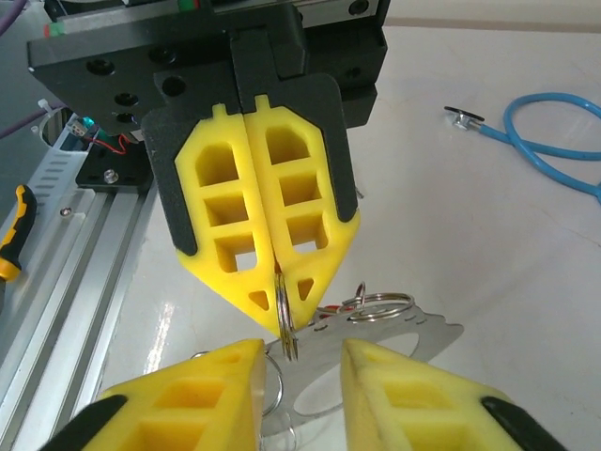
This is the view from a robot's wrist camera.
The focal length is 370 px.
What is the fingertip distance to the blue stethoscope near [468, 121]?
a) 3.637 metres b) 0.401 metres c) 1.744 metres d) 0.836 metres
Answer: b
